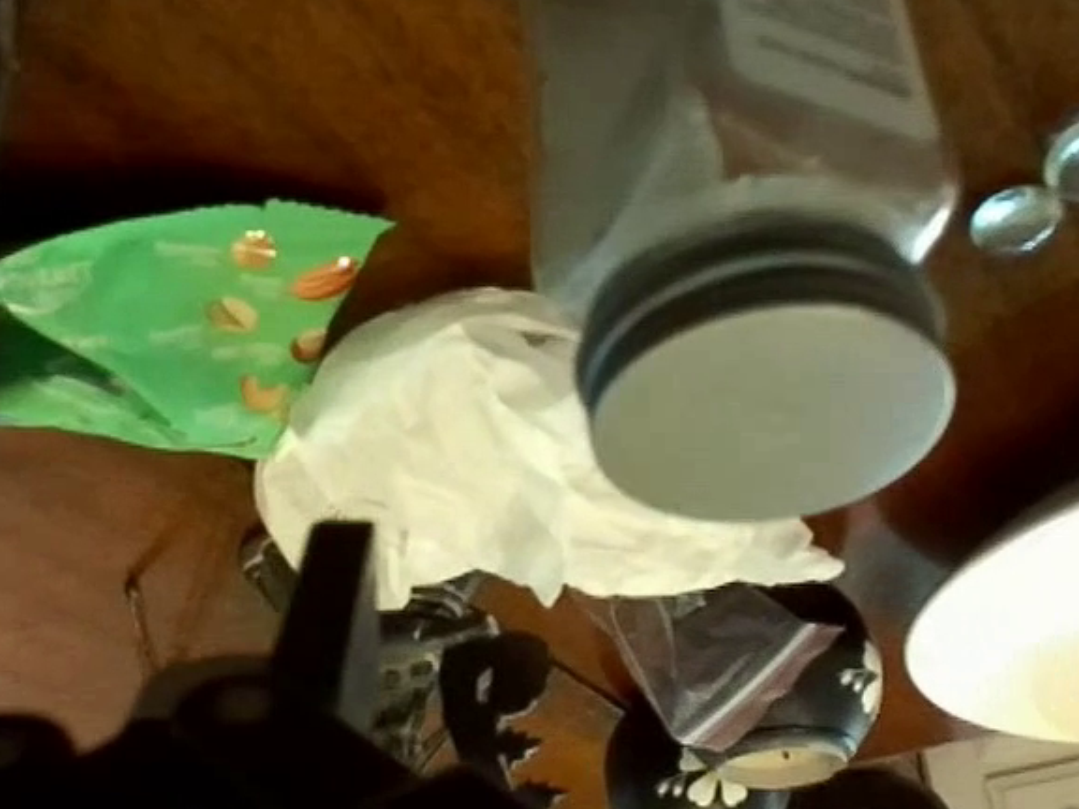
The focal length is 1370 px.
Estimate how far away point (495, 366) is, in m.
0.29
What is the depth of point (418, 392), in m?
0.31
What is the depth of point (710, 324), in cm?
14.8
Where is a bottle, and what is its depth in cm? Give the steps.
Pixel: (639, 120)
Edges: (537, 138), (939, 123)
Size in pixels = √((939 − 537)² + (138 − 123)²) = 402 px
Physical size ≈ 5.2 cm
Distance = focal length × physical size / size in pixels = 1370 × 5.2 / 402 = 17.7 cm
